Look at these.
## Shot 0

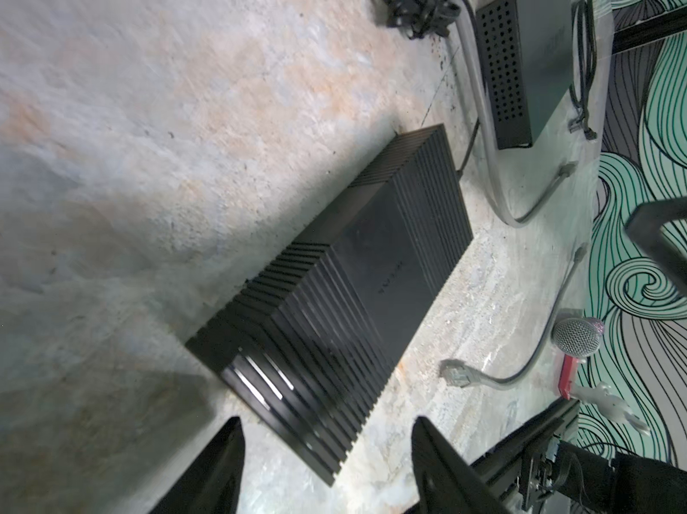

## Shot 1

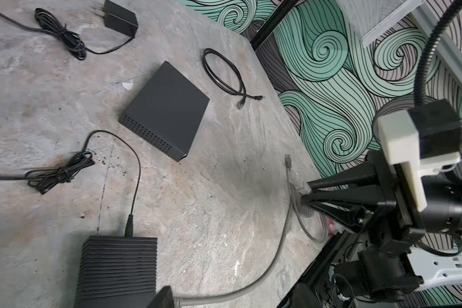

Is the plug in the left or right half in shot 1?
left
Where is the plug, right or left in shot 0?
right
